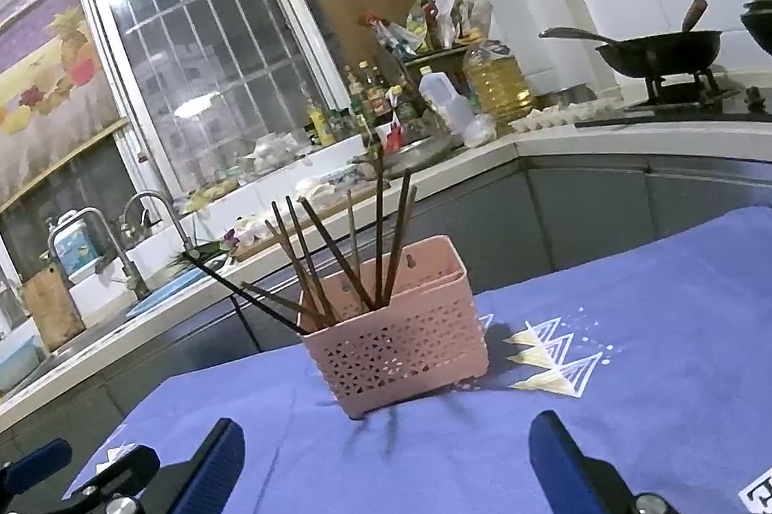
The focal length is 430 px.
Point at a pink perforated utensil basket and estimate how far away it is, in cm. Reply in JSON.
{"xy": [407, 348], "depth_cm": 38.5}
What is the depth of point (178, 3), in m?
1.20
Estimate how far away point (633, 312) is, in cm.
38.4
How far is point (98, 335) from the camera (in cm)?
98.9
